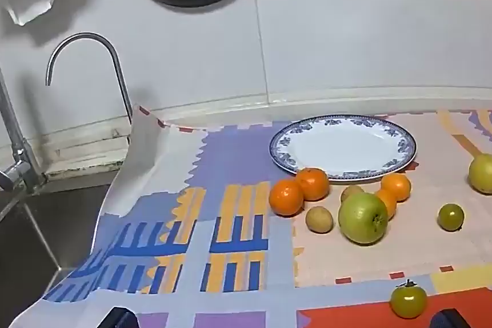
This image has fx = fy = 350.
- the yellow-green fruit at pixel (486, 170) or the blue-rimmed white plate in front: The yellow-green fruit
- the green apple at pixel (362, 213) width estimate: 50 mm
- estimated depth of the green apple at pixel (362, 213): 323 mm
